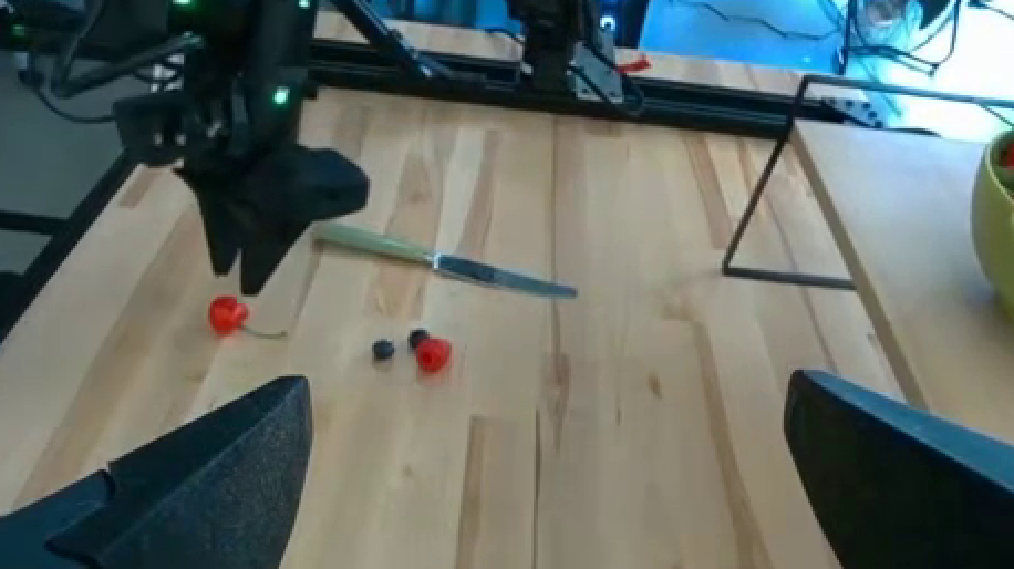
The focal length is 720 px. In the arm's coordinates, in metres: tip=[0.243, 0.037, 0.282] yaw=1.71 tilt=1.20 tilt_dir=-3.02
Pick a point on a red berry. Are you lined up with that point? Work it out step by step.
Red berry: at (437, 350)
Where the gripper would land if it went straight down: below the image
Gap right in the image ≈ -0.039 m
Gap up in the image ≈ 0.272 m
Image right, in the arm's axes = (cos(yaw), sin(yaw)) = (cos(1.71), sin(1.71)) = (-0.139, 0.990)
Image up, in the arm's axes = (-sin(yaw), cos(yaw)) = (-0.990, -0.139)
Move = gap right × image right + gap up × image up = -0.039 × (-0.139, 0.990) + 0.272 × (-0.990, -0.139) = (-0.264, -0.076) m
Target = tip + move = (0.243, 0.037) + (-0.264, -0.076) = (-0.021, -0.039) m
Length of the move = √((-0.264)² + (-0.076)²) = 0.275 m
Lined up (within 0.02 m)? 0.275 ≥ 0.02, so no
